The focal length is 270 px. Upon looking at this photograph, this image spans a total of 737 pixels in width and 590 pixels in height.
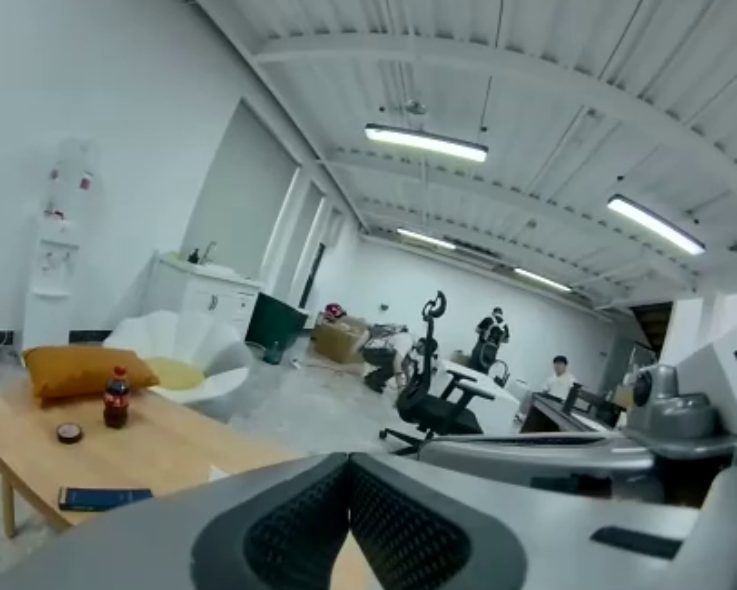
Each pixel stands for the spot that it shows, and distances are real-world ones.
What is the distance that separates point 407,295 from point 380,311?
0.542 metres

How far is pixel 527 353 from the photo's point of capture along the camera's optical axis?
4408mm

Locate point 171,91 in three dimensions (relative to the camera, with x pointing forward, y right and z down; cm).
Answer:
(150.3, -139.9, -155.1)

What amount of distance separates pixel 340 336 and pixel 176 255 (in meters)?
2.399

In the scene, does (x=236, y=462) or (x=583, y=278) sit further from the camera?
(x=583, y=278)

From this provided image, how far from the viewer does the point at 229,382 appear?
1343mm

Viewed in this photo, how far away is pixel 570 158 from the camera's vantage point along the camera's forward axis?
7.091 ft

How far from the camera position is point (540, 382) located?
434.1cm

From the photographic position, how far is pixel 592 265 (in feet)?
12.869

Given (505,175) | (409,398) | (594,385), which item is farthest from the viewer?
(594,385)

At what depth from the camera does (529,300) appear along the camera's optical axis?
4.459 metres

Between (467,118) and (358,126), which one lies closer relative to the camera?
(467,118)

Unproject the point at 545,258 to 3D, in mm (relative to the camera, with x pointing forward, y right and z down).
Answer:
(4340, 3033, -665)

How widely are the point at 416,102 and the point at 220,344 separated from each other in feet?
7.404

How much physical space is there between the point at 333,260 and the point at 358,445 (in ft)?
12.057

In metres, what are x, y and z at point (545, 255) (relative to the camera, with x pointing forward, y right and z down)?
(4.349, 3.040, -0.729)

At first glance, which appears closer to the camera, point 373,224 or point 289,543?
point 289,543

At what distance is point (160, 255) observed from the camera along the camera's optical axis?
1.848m

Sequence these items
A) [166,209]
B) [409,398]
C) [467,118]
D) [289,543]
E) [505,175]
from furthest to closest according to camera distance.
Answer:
[505,175]
[467,118]
[166,209]
[409,398]
[289,543]

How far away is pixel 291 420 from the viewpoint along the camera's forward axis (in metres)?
1.708

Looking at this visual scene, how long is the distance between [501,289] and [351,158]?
3199mm

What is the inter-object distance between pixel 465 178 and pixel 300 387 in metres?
3.056

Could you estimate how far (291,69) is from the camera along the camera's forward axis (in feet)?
7.306
